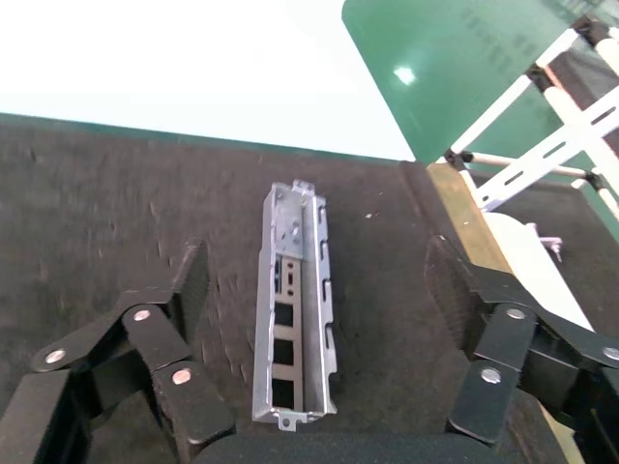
The camera is separated from the spot at (289, 397) by 189 mm.
From where the picture was taken, the spot at (596, 73) is about 806 mm away.
Seen from the camera, the spot at (346, 304) lies at a depth of 238 mm.
Of the spot at (604, 329) and the spot at (129, 174), the one with the larger depth is the spot at (604, 329).
The distance of the spot at (53, 227) from the spot at (596, 73) is about 947 mm.
The spot at (53, 227) is at a depth of 184 mm.
